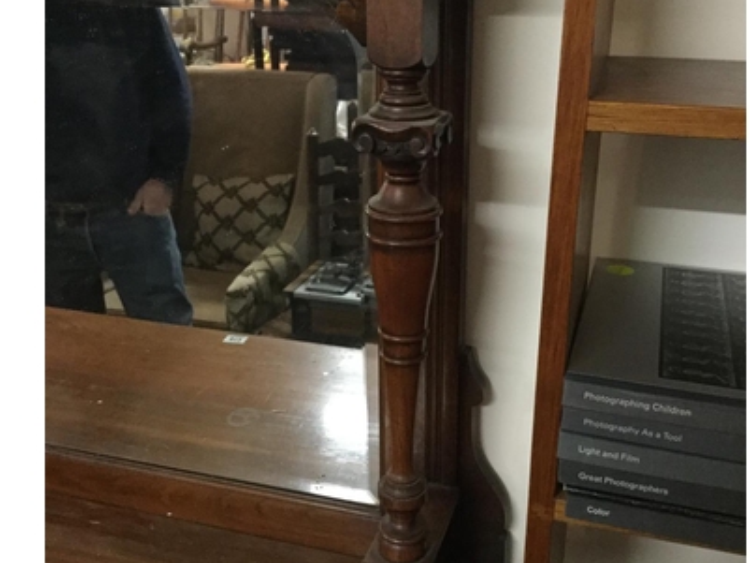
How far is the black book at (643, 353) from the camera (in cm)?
79.4
